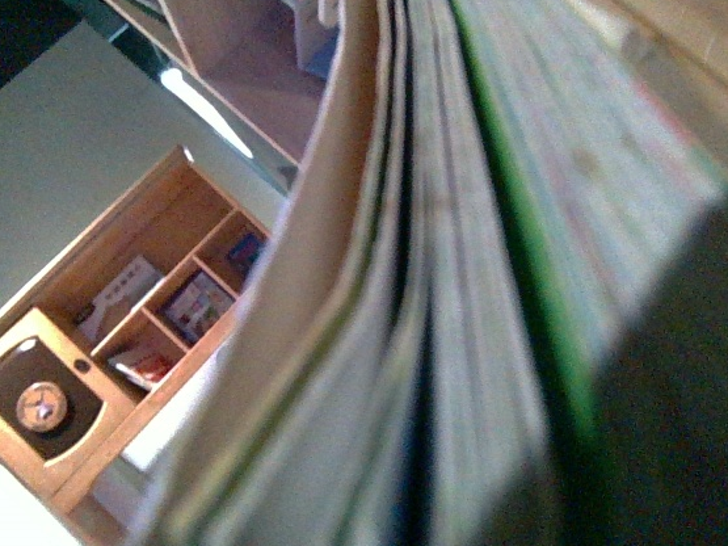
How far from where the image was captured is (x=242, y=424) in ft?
0.232

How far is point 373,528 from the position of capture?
65mm

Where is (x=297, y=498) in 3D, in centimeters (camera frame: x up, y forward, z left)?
(-2.8, 6.6, 0.8)

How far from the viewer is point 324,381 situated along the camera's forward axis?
76mm

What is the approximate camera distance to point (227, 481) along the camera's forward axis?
0.067 m

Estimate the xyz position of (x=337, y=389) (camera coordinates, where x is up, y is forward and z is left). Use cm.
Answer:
(-1.7, 7.6, 0.4)

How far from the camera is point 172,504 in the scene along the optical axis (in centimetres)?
6.5

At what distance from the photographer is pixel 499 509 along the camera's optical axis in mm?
66

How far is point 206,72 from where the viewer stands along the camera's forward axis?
0.799m

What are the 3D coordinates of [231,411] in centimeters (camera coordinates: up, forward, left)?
(-1.9, 7.1, 1.8)

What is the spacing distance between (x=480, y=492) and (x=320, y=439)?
2.2 cm

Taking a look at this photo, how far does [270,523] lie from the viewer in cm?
6.3

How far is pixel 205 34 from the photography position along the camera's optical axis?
2.425ft
